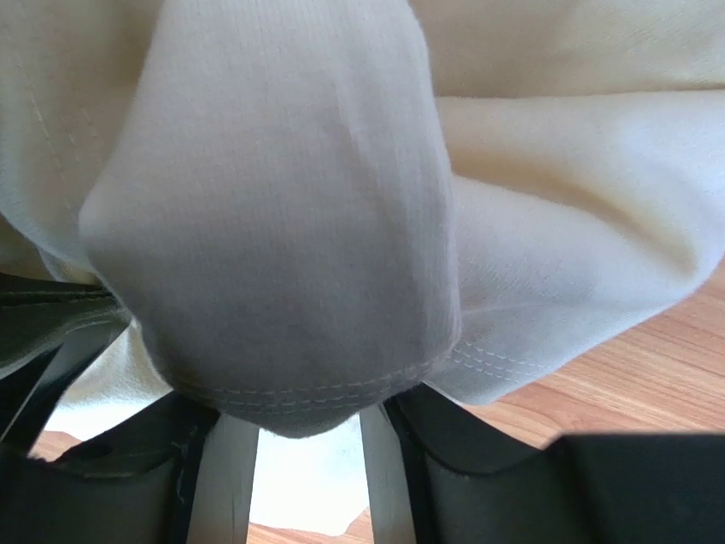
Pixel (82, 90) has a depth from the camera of 0.12 m.
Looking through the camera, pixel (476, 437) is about 0.08 m away.
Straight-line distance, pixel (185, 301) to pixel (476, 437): 0.05 m.
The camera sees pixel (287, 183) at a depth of 0.09 m.
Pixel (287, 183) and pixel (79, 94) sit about 0.07 m from each other.
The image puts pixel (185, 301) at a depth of 0.09 m.
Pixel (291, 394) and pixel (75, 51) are 0.09 m apart.
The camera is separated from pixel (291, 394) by 0.10 m.
